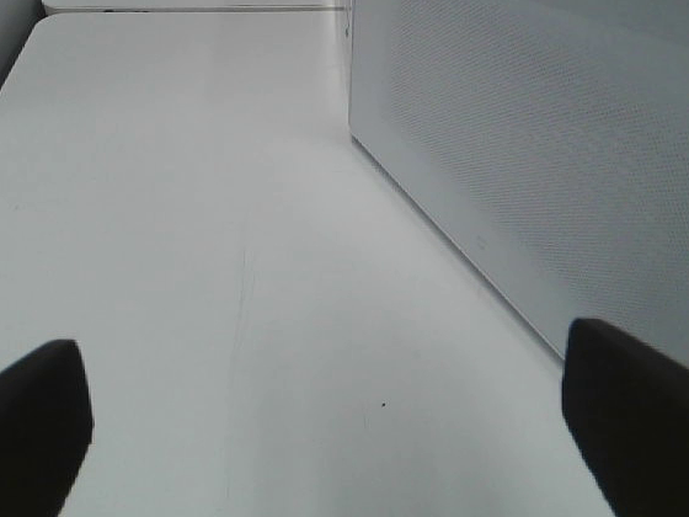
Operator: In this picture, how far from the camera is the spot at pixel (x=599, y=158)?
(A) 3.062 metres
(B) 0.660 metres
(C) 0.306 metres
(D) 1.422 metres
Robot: C
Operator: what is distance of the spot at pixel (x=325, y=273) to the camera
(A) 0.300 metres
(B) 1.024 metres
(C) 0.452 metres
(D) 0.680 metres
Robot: C
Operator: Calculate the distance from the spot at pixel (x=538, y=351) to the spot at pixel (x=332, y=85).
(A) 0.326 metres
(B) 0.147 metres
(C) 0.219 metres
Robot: A
